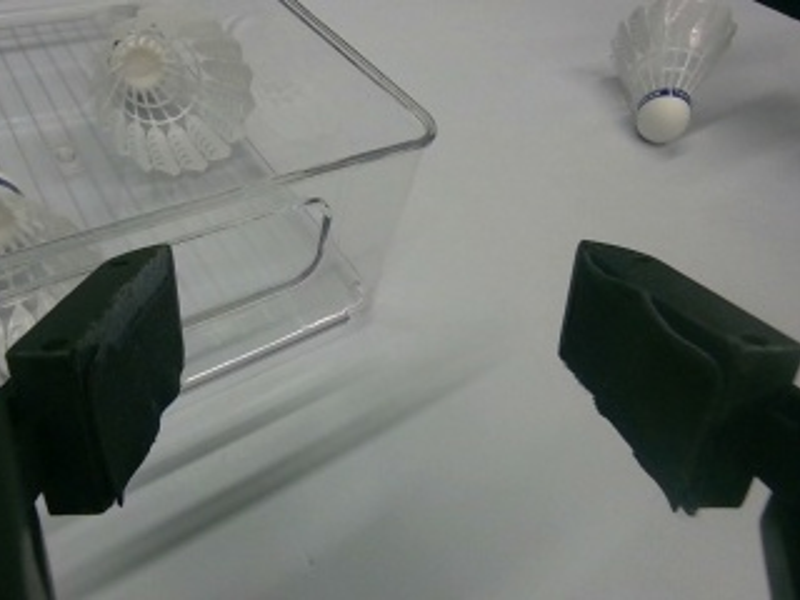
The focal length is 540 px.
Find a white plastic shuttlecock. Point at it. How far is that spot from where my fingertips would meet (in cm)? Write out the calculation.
Where the fingertips would meet: pixel (359, 276), depth ≈ 10.8 cm
White plastic shuttlecock: pixel (676, 33), depth ≈ 30.6 cm
Ahead = object depth - fingertip depth = 30.6 - 10.8 = 19.8 cm
Right of the fingertips ≈ 18.9 cm
Down from the fingertips ≈ -14.7 cm
Total distance = √(ahead² + right² + down²) = √(19.8² + 18.9² + (-14.7)²) = 31.1 cm
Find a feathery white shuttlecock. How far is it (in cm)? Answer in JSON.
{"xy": [173, 101], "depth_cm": 24.8}
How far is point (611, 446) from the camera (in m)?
0.183
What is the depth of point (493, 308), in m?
0.214
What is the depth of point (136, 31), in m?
0.242
